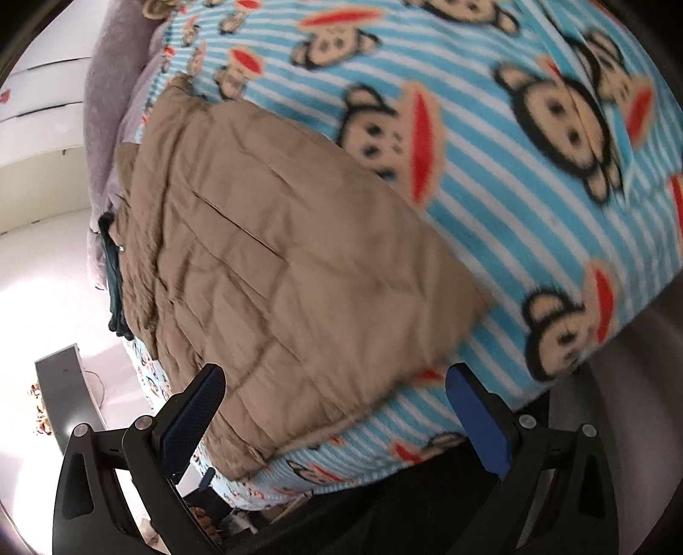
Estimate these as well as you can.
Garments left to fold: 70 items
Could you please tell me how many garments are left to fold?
There are 70 items left to fold.
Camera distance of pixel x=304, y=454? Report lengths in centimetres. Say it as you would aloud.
Twenty-two centimetres
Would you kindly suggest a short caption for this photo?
Gripper above a brown quilted garment
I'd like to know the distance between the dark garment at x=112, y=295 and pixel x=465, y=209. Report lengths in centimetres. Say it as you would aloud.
One hundred two centimetres
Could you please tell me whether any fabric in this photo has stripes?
Yes, it does.
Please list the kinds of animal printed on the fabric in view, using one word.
Monkeys
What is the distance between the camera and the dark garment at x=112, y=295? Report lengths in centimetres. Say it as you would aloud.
Sixty-eight centimetres
